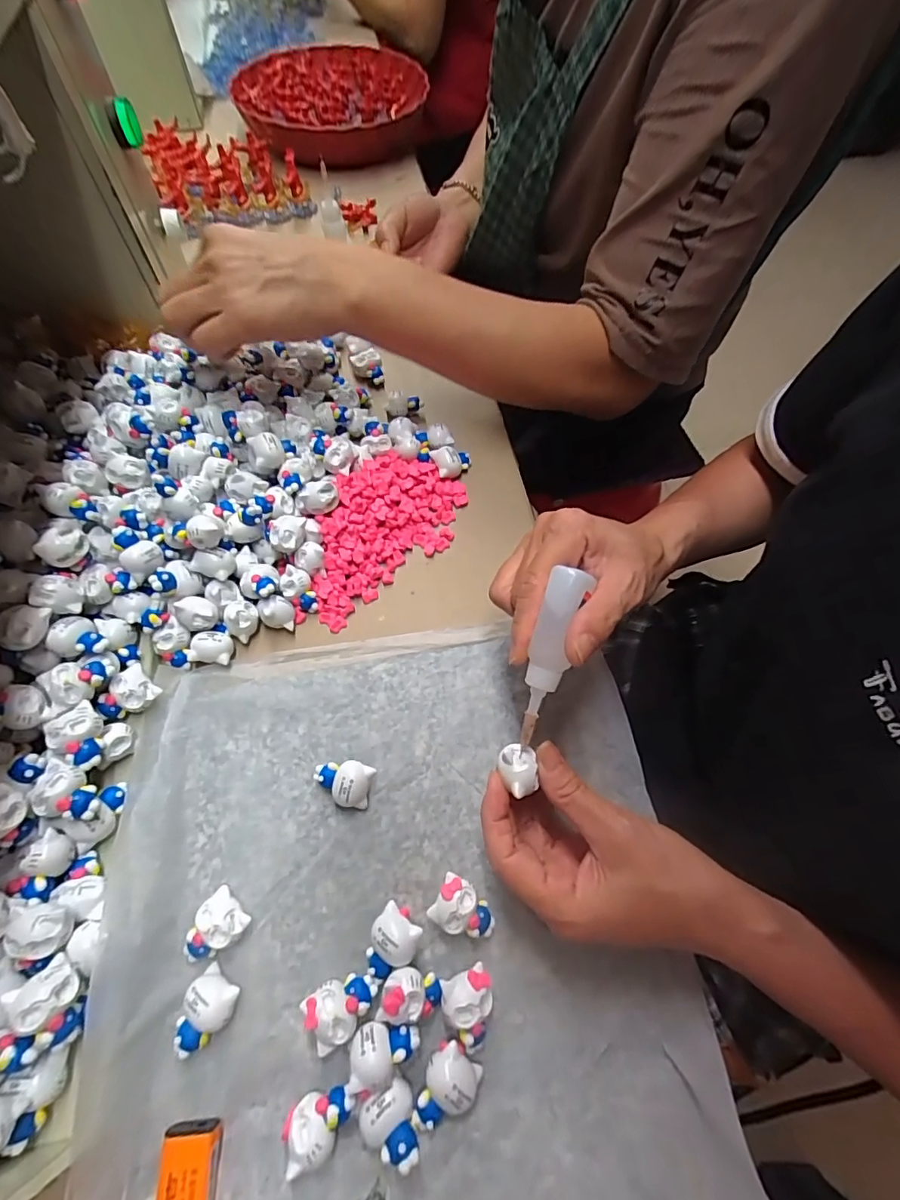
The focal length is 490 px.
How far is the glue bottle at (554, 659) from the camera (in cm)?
24.8
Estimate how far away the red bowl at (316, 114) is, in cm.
63.0
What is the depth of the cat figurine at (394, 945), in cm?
26.1
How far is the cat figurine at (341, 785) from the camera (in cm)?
29.7
